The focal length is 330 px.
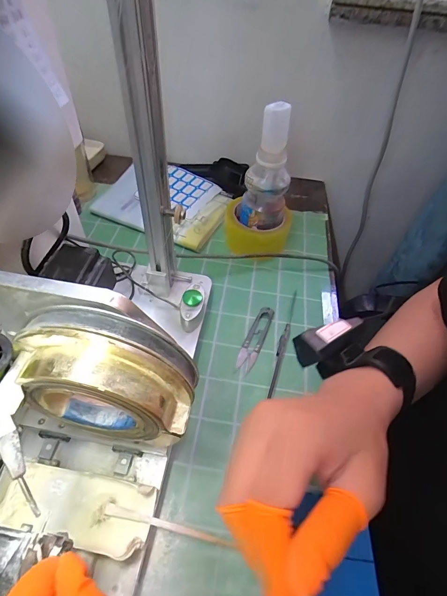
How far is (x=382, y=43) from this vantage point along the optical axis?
459 millimetres

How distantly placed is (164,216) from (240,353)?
0.184m

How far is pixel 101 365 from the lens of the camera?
0.184 m

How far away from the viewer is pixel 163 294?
16.96 inches

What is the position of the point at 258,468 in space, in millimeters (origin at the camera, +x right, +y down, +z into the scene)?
(19, 91, 177)

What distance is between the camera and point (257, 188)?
446mm

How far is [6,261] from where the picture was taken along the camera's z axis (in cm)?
31.3

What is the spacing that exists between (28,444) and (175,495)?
5.72 inches

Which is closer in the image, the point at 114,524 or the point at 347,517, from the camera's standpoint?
the point at 347,517

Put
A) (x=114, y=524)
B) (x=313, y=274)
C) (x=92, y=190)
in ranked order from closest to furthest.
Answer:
(x=114, y=524) < (x=313, y=274) < (x=92, y=190)

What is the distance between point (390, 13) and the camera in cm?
41.3

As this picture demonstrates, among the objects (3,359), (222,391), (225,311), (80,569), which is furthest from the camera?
(225,311)

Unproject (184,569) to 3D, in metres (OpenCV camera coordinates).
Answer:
(-0.033, 0.227, 0.278)

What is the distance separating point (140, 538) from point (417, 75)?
66.3cm

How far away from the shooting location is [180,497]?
0.311m

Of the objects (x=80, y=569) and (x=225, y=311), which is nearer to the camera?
(x=80, y=569)

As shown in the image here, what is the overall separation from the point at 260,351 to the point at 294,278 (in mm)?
141

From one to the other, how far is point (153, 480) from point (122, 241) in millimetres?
346

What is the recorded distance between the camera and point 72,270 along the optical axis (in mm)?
315

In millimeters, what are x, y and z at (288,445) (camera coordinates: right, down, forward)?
(35, 79, 179)

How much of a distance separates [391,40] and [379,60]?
0.114ft

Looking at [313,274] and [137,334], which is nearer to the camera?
[137,334]

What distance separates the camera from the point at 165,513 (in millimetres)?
303
